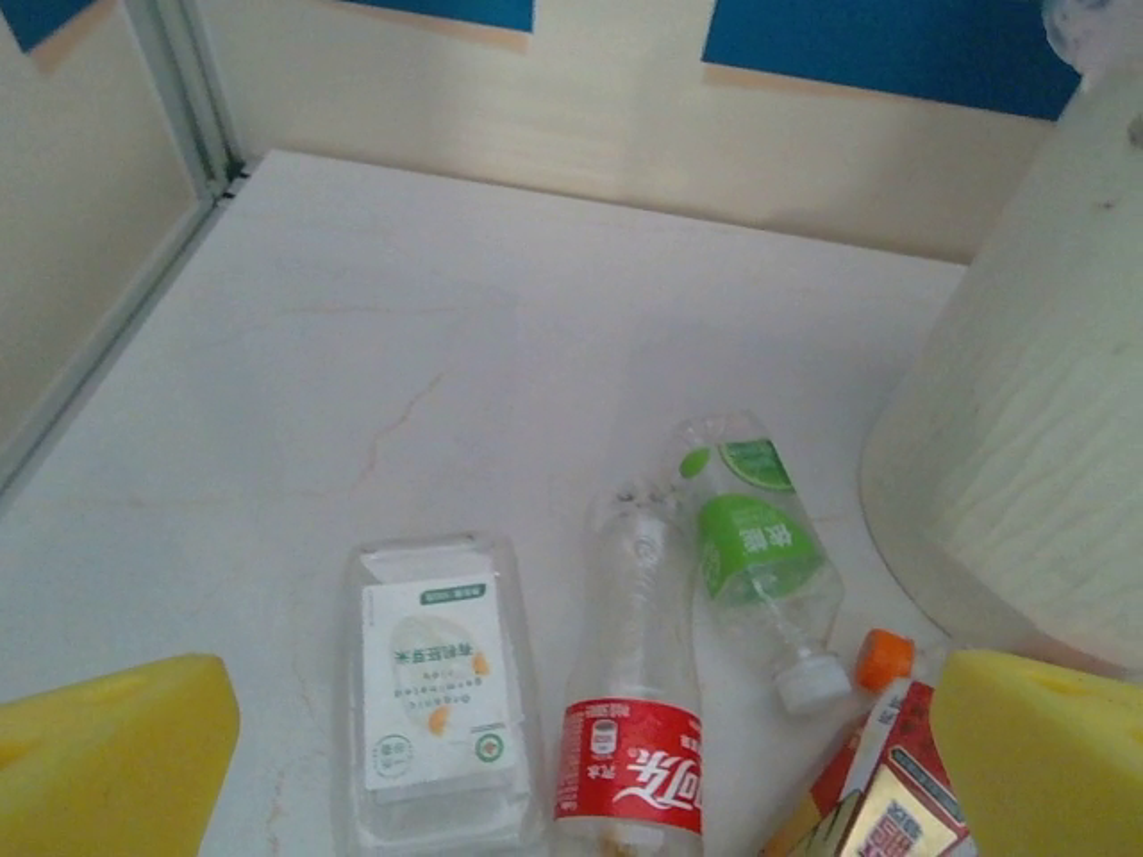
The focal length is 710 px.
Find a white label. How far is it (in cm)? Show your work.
Pixel: (434, 686)
Endpoints: (418, 582), (441, 778)
Size in the image = sqrt((441 - 418)^2 + (778 - 582)^2) = 197 px
True size ≈ 8.4 cm
Distance from the camera = focal length * true size / size in the image = 710 * 8.4 / 197 = 30.3 cm
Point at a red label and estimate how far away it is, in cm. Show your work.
Pixel: (629, 750)
Endpoints: (562, 756), (700, 769)
Size in the image = sqrt((700 - 562)^2 + (769 - 756)^2) = 139 px
True size ≈ 5.8 cm
Distance from the camera = focal length * true size / size in the image = 710 * 5.8 / 139 = 29.6 cm
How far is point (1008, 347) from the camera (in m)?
0.295
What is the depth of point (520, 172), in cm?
59.5
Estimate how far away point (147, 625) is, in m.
0.350
